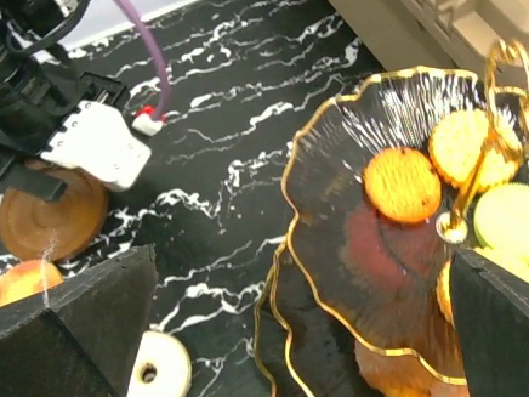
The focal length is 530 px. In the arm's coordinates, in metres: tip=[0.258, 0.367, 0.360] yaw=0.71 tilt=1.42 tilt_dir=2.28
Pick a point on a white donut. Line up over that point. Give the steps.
White donut: at (155, 395)
Where the gripper would land: (312, 393)
Offset right in the picture ≈ -0.131 m
Offset up in the picture ≈ 0.023 m
Picture right, in the arm's axes = (cos(yaw), sin(yaw)) = (cos(0.71), sin(0.71)) = (0.758, 0.652)
Picture up, in the arm's axes = (-sin(yaw), cos(yaw)) = (-0.652, 0.758)
Move = offset right × picture right + offset up × picture up = -0.131 × (0.758, 0.652) + 0.023 × (-0.652, 0.758) = (-0.114, -0.068) m
Target = tip + move = (0.258, 0.367) + (-0.114, -0.068) = (0.144, 0.299) m
Length of the move = √((-0.114)² + (-0.068)²) = 0.133 m
Lined up already (within 0.02 m)? 0.133 ≥ 0.02, so no
